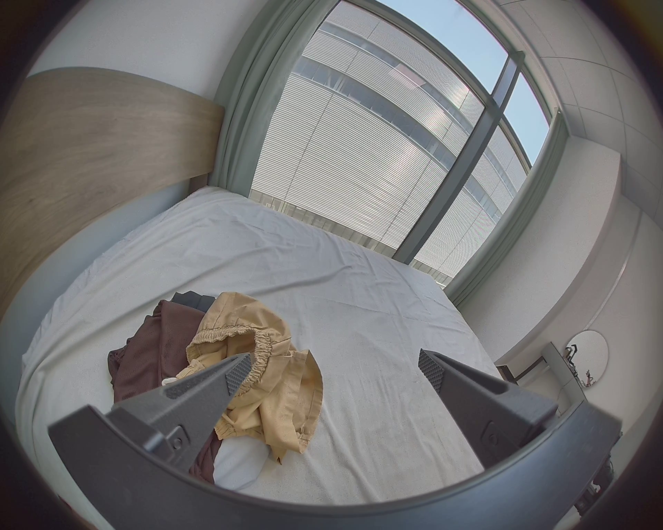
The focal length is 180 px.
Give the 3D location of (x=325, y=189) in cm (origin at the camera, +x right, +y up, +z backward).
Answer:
(-4.0, 53.5, -120.6)

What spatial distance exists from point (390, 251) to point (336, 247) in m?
0.729

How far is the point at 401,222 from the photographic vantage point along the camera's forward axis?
143.6 centimetres

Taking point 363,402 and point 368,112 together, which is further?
point 368,112

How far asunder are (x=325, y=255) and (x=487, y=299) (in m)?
1.911

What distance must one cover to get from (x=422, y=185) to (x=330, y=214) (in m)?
0.787

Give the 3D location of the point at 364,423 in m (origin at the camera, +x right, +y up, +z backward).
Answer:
(0.079, -0.373, -0.332)

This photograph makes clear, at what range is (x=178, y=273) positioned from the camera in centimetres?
40.2

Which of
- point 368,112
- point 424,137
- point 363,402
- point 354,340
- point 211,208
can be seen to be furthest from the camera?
point 424,137

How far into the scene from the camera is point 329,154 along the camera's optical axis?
1078 mm

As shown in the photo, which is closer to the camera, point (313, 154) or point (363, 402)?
point (363, 402)

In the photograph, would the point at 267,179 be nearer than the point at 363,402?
No

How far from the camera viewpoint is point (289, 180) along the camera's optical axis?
44.59 inches

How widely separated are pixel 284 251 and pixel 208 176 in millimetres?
745

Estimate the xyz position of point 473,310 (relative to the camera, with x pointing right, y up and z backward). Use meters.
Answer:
(1.618, -0.507, -1.654)

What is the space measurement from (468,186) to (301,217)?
1.421 metres

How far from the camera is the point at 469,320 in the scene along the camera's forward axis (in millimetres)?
1670

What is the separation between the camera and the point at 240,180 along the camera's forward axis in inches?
38.05

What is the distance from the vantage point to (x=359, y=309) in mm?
680

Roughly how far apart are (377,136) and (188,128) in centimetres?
111.2

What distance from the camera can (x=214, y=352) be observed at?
0.794ft

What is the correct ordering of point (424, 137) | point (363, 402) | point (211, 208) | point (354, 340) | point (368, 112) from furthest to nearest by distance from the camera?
point (424, 137) → point (368, 112) → point (211, 208) → point (354, 340) → point (363, 402)

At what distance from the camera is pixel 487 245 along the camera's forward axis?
1.423 metres
